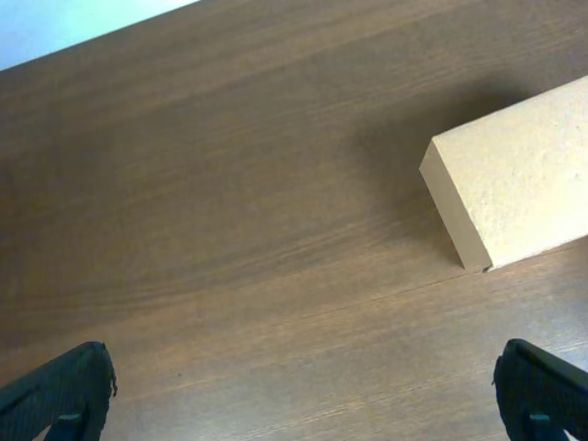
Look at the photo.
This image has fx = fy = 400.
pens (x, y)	pens not found
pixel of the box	<561, 165>
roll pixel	not in view
